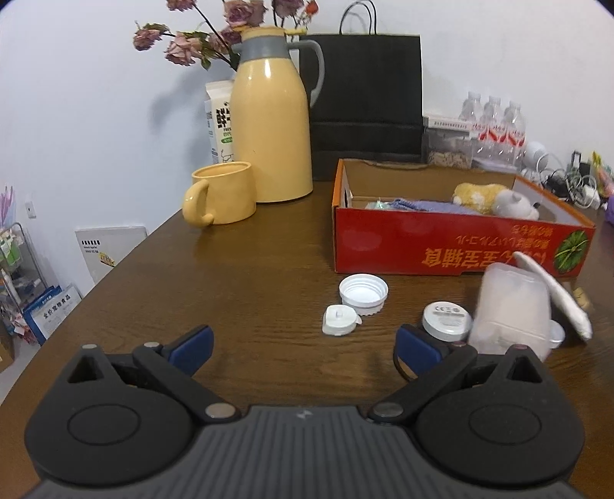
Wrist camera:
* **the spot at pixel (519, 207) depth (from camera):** 30 cm
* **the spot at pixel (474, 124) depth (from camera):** 55 cm
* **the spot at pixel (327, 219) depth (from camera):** 41 cm
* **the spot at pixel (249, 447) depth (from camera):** 5 cm
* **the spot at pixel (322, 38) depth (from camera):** 47 cm
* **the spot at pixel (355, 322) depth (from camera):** 22 cm
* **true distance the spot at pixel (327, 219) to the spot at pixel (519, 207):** 28 cm
